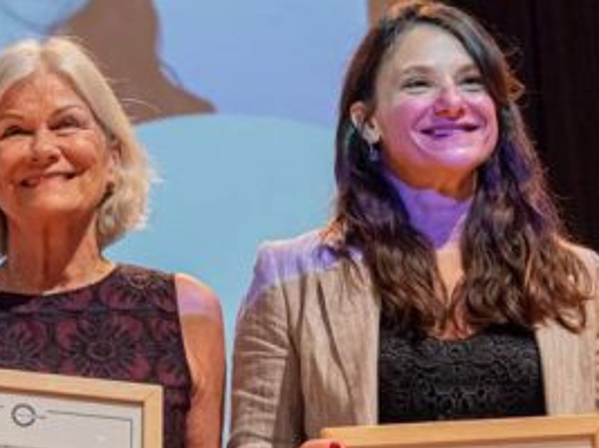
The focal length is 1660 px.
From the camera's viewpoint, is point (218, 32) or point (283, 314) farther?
point (218, 32)

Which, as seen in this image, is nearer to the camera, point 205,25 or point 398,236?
point 398,236

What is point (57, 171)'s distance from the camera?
229cm

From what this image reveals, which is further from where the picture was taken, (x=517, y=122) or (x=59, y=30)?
(x=59, y=30)

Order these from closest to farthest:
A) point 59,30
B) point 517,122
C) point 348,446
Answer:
point 348,446 → point 517,122 → point 59,30

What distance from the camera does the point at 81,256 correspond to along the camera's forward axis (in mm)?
2355

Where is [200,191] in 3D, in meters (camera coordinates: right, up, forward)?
(-0.20, 0.07, 3.40)

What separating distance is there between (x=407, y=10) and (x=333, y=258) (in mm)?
384

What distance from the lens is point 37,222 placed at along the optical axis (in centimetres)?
231

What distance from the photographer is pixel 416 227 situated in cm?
223

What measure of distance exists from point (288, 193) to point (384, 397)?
1.42 metres

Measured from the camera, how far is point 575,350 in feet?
6.93

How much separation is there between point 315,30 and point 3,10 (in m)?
0.67

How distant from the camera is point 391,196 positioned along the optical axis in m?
2.25

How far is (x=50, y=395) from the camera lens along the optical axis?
2112 mm

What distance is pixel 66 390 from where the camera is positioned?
2.11 m

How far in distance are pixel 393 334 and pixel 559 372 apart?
21 cm

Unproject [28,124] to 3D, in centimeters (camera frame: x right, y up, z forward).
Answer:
(-38, 14, 232)

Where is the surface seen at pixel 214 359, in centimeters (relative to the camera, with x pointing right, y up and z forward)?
(-12, -19, 230)

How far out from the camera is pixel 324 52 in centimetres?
359

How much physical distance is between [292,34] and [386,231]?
1449mm

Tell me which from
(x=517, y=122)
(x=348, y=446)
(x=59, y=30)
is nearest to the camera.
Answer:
(x=348, y=446)

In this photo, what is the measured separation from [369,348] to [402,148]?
0.98 feet
